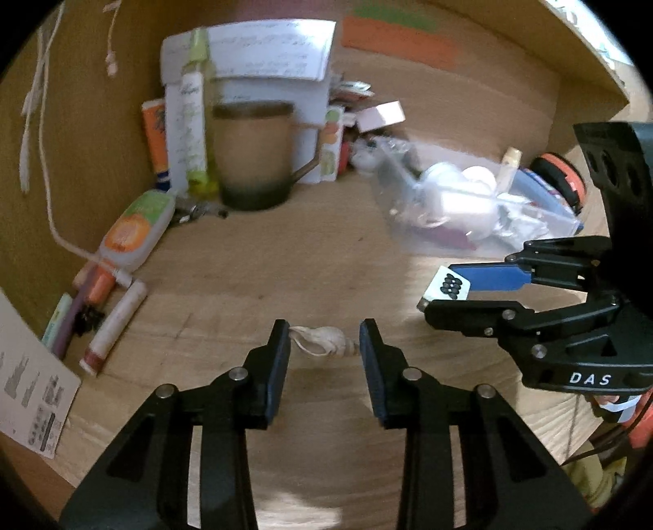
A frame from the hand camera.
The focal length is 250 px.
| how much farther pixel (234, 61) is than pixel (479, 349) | 4.0 centimeters. |
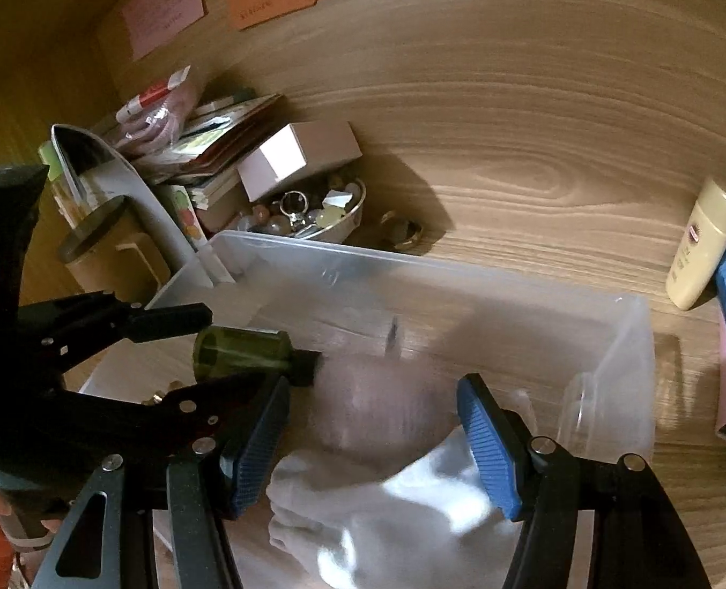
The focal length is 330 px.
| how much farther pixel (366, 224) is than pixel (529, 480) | 19.6 centimeters. |
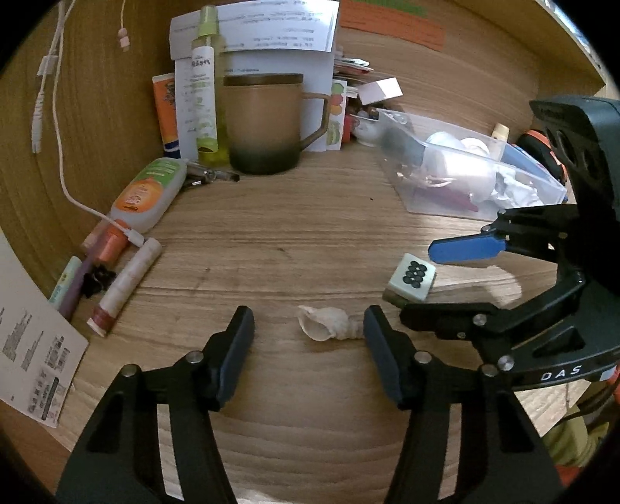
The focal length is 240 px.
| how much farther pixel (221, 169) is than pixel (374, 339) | 16.2 centimeters. |
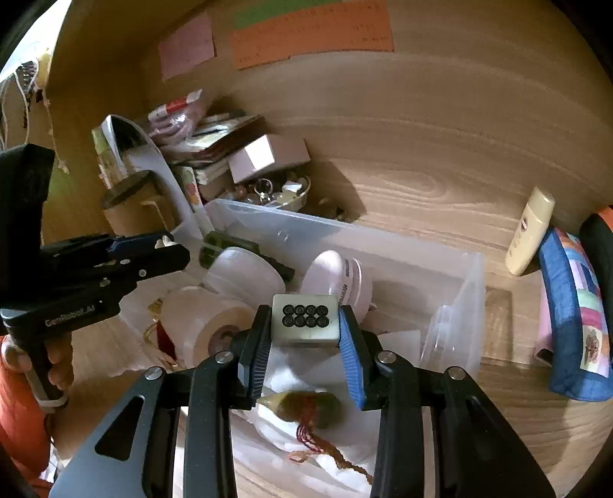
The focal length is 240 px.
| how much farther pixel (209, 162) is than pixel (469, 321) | 13.8 centimeters. |
